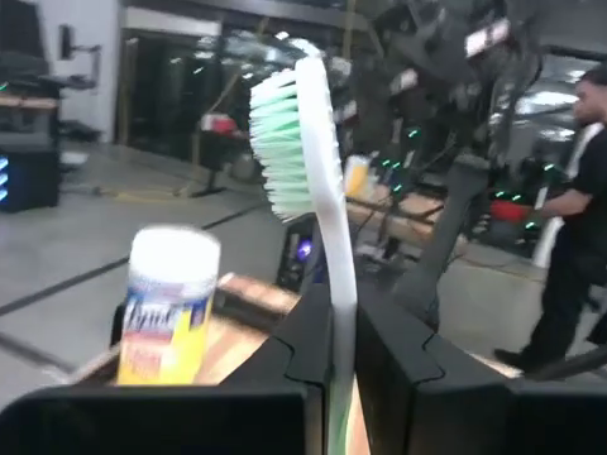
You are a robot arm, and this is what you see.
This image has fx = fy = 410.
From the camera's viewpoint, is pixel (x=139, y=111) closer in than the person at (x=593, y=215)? no
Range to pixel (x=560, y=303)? ~210.2 cm
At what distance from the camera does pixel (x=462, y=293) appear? ~335.9 cm
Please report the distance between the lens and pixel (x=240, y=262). ~322.5 cm
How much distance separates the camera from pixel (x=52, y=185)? ~331.9 cm
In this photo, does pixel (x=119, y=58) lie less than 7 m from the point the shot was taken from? yes
